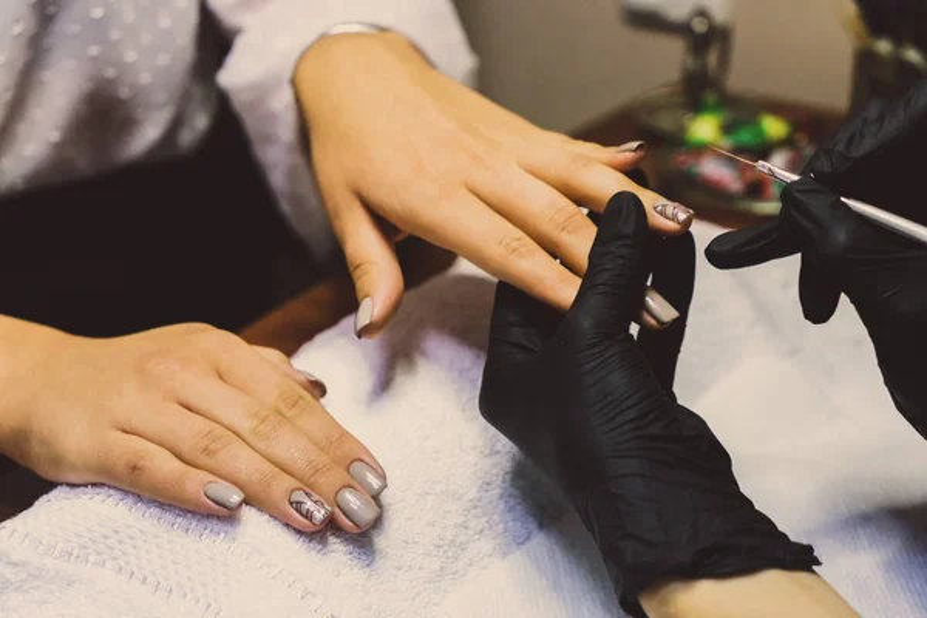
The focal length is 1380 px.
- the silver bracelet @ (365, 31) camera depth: 622 millimetres
